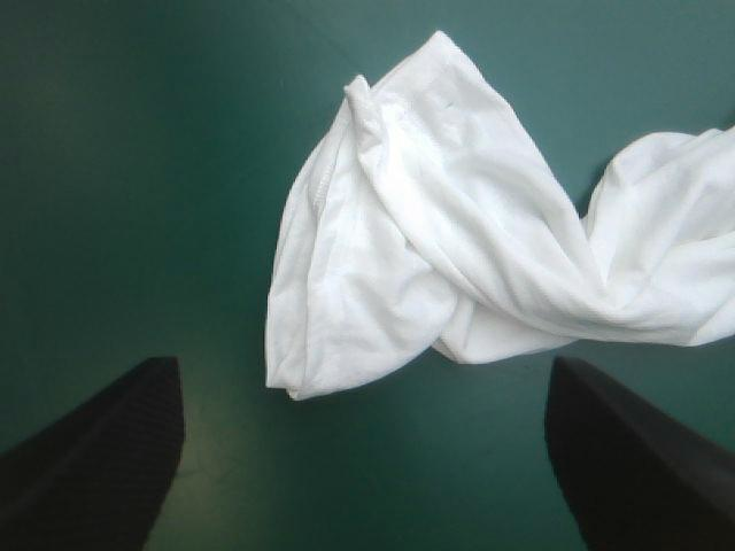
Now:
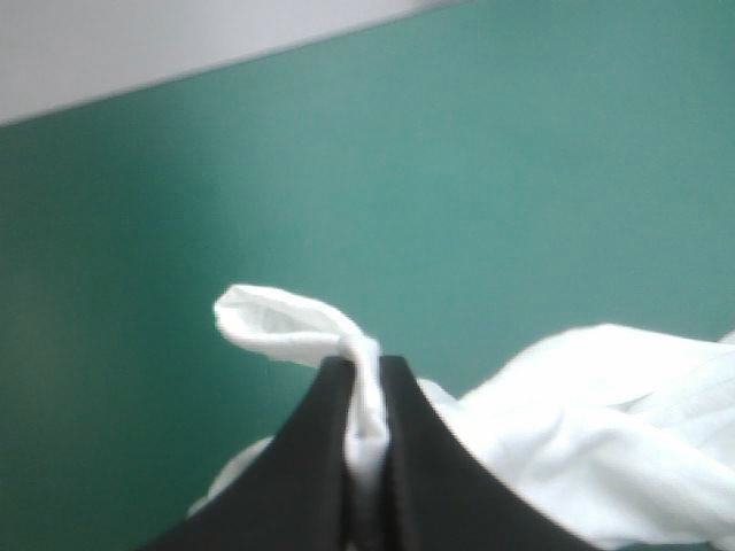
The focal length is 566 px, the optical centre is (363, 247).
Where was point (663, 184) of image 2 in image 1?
out of view
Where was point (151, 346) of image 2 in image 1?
[136, 61]
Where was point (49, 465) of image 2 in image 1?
[38, 203]
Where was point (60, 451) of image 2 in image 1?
[47, 188]
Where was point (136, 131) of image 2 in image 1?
out of view
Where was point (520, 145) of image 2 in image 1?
out of view
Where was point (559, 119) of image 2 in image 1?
out of view
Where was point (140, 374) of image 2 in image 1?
[129, 98]
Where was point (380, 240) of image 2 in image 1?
out of view
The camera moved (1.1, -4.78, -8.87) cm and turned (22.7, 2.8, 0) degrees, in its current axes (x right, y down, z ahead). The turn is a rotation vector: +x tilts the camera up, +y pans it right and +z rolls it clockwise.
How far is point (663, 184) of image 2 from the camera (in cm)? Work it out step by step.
In image 1: out of view, so can't triangulate
Estimated depth: about 49.6 cm
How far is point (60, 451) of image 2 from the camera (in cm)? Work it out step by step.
In image 1: (47, 188)
Lens distortion: small
With the camera's turn undone = (47, 188) rotated by (-22.7, -2.8, 0) degrees = (-4, 419)
Parallax in x = -4 - 60 = -64 px
Pixels from centre = -4 - 363 = -367 px
Depth = (focal length * move right - pixels from centre * move ahead) / parallax = (566 * 1.1 - (-367) * (-8.87)) / (-64) = (622.6 - 3255.29) / (-64) = -2632.69 / (-64) = 41.1 cm
